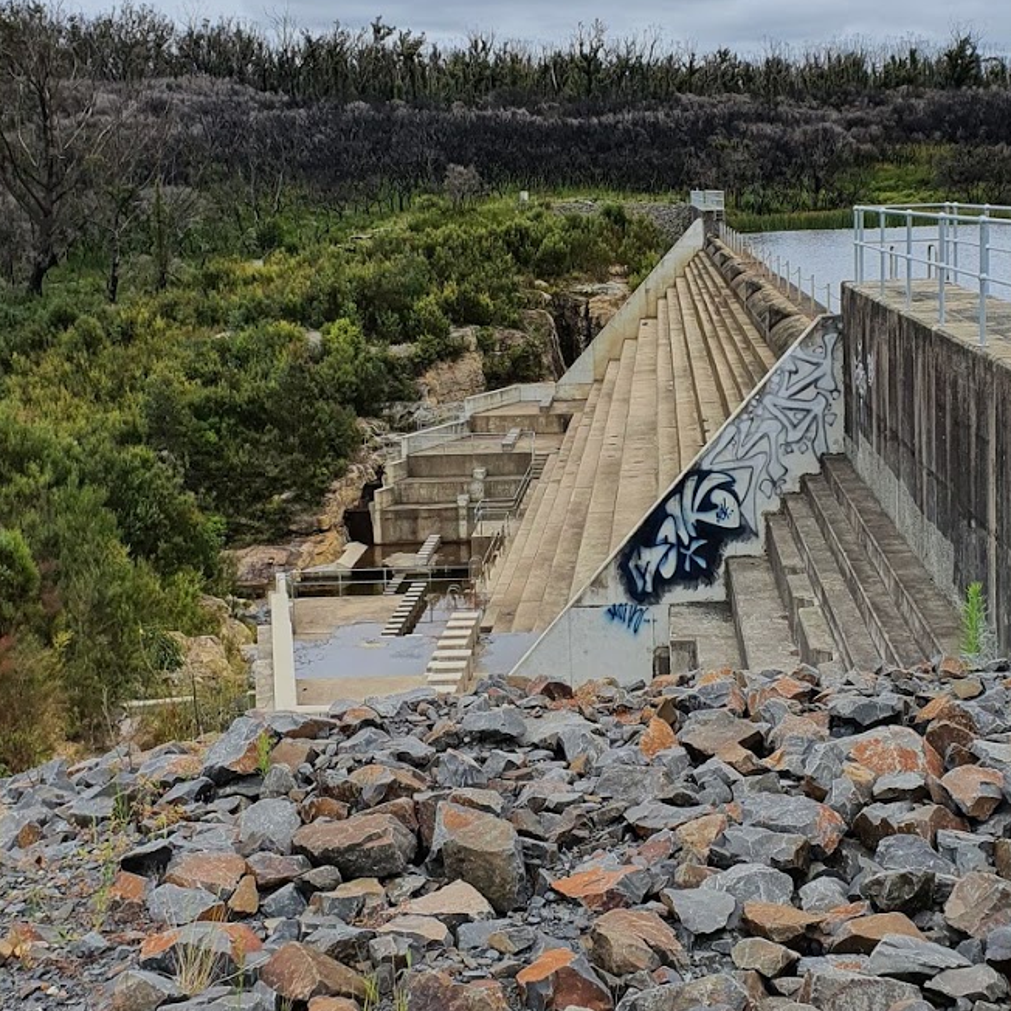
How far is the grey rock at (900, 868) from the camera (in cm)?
370.1
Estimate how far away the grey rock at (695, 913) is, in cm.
365.2
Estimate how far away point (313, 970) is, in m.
3.301
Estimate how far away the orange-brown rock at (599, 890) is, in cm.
390.8
